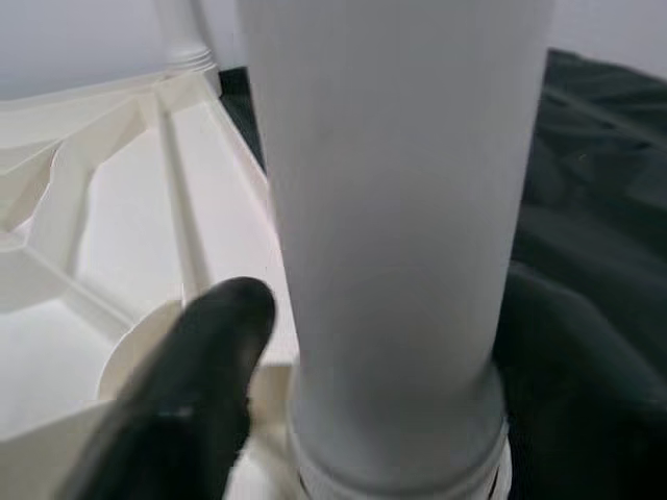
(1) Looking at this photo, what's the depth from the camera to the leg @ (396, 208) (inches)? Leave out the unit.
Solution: 2.1
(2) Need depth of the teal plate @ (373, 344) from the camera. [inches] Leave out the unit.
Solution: not in the image
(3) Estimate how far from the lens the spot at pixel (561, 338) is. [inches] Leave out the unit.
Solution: 2.5
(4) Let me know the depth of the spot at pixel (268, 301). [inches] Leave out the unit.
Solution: 3.3
